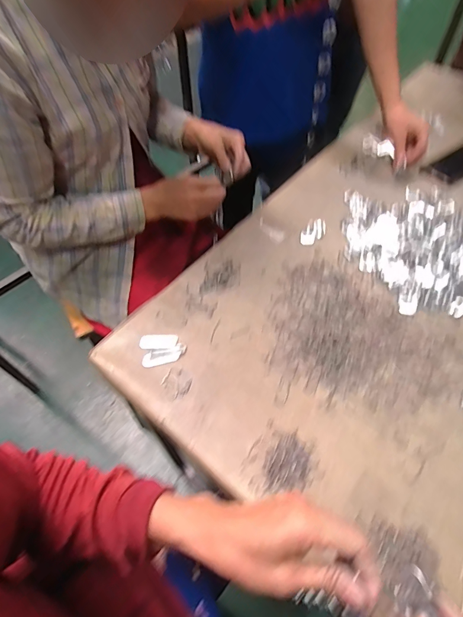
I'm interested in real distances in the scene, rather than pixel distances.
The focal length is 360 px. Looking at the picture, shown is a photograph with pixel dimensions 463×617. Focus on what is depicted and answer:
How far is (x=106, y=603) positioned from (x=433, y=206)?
2.533 ft

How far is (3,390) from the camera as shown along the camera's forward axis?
53.69 inches

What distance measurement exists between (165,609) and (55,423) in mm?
1084

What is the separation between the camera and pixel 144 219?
2.015 feet

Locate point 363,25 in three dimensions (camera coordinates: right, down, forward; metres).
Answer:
(0.275, -0.590, 0.753)

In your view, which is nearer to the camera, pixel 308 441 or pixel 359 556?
pixel 359 556

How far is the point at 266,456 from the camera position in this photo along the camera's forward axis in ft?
1.475

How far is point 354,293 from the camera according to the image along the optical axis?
0.593m

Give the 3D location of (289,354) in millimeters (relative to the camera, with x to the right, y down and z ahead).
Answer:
(85, 68, 528)

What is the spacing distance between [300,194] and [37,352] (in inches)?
49.10

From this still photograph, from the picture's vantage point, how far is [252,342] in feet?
1.781

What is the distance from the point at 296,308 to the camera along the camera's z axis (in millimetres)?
577

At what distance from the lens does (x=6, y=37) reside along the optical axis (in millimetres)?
419

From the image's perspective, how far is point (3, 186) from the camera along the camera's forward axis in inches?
19.74

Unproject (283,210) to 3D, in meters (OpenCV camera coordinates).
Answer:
(0.102, -0.191, 0.704)

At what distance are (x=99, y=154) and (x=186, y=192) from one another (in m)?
0.156

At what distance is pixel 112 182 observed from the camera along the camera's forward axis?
0.624 m

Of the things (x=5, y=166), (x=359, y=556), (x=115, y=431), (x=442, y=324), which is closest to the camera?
(x=359, y=556)

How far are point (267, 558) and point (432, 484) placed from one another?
0.292m

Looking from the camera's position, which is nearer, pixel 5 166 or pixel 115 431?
pixel 5 166

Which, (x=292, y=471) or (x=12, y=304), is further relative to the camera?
(x=12, y=304)

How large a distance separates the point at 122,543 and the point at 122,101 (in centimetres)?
59.7

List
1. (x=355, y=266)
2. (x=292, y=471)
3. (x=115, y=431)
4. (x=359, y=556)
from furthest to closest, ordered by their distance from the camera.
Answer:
1. (x=115, y=431)
2. (x=355, y=266)
3. (x=292, y=471)
4. (x=359, y=556)
